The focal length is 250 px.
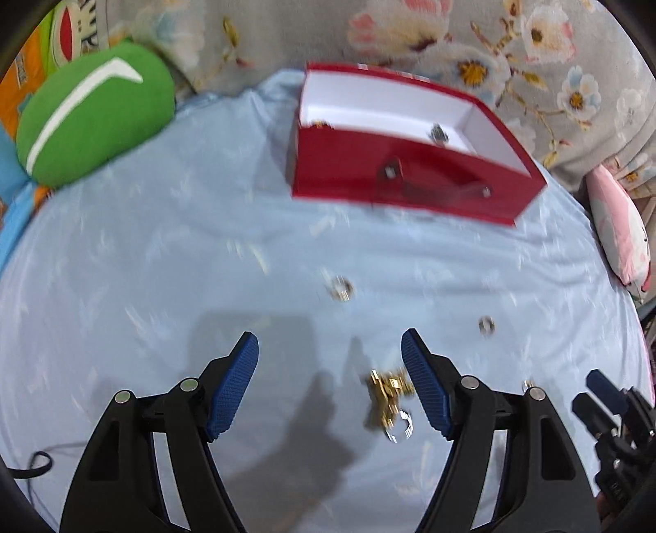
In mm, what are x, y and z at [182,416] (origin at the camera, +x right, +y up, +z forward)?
(-42, -43, 54)

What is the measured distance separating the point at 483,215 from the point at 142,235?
16.24 inches

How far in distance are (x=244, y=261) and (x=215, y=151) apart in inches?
7.88

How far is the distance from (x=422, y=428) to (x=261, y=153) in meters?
0.346

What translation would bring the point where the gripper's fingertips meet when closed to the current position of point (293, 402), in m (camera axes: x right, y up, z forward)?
(-0.023, -0.056, 0.019)

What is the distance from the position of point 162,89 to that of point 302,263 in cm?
45.2

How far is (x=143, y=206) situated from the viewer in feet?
0.761

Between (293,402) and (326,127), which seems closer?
(293,402)

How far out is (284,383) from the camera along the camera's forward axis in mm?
156

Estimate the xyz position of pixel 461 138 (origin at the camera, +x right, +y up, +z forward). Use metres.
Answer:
(0.259, 0.248, 0.397)

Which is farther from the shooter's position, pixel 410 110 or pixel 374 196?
pixel 410 110

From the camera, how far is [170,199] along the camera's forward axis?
0.795 ft

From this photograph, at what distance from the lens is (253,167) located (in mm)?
288

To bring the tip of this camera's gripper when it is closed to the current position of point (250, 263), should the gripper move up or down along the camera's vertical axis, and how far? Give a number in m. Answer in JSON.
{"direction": "up", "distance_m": 0.037}

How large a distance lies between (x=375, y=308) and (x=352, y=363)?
0.166 ft

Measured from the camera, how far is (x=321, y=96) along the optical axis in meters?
0.371

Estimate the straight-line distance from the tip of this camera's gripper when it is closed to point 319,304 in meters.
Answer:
0.066

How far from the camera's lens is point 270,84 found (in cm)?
37.3

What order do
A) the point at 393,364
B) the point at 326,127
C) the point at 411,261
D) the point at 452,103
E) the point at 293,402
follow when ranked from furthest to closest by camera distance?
the point at 452,103 → the point at 411,261 → the point at 326,127 → the point at 393,364 → the point at 293,402

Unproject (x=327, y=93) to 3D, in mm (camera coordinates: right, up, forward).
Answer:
(-1, 299, 365)

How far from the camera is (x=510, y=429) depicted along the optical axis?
0.054 meters

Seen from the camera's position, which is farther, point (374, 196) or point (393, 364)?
point (374, 196)

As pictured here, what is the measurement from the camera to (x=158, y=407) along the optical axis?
0.061 m

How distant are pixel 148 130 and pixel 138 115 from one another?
3.9 cm

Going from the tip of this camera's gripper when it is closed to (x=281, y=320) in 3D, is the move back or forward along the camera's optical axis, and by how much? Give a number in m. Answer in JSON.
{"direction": "forward", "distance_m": 0.054}

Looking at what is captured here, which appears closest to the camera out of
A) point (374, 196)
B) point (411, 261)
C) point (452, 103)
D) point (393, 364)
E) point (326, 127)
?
point (393, 364)

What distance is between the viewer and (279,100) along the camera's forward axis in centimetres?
38.7
